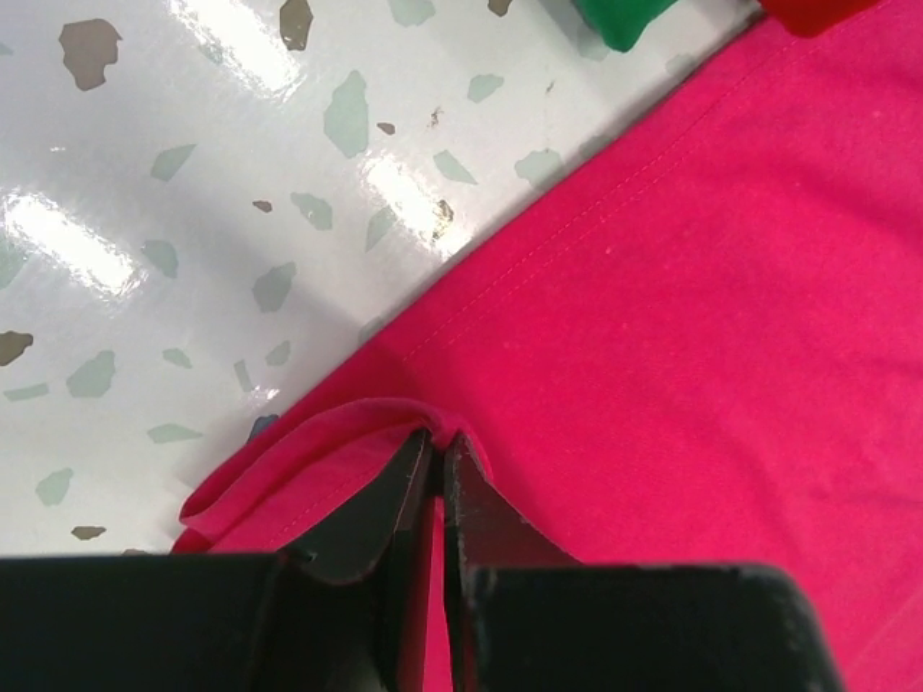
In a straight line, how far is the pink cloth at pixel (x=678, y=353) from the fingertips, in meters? My estimate: 0.116 meters.
